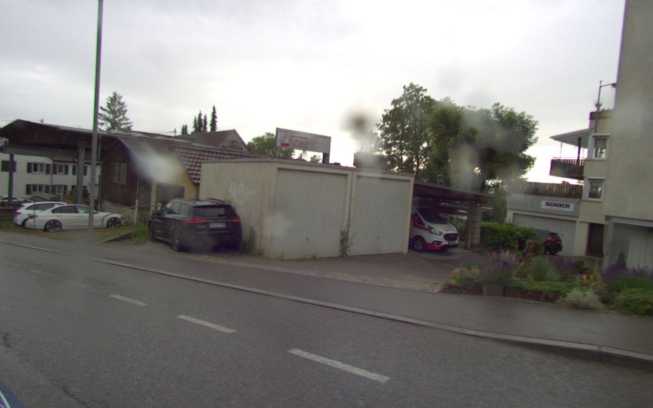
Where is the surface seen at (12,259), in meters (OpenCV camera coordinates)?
(-8.42, 1.45, 10.64)

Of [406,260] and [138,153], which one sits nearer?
[406,260]

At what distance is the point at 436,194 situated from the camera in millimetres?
18074

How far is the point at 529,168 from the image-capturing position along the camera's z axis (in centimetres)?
1816

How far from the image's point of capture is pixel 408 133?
39074 millimetres

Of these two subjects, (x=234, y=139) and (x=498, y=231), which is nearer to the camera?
(x=498, y=231)

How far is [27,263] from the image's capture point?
32.7 ft

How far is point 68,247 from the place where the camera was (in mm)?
13138

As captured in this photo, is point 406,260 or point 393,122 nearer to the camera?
point 406,260

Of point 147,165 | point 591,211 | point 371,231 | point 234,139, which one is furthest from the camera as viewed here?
point 234,139

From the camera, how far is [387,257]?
14.0 metres

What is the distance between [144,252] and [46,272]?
10.6ft

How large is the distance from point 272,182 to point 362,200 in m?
3.57

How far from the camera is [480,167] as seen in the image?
1908 cm

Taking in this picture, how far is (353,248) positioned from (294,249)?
235cm

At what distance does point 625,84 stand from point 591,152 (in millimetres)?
19179

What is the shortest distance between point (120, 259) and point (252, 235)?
356 cm

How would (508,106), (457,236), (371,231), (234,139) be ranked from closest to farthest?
(371,231) → (457,236) → (508,106) → (234,139)

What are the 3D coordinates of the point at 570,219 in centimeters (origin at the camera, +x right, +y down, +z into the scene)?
(1623, 103, 2709)

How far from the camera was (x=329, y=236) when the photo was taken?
42.1 ft

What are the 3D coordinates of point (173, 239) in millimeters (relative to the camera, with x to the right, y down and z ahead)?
(-4457, 1012, 11667)

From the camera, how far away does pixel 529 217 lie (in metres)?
29.3

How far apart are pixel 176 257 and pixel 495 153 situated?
49.0ft
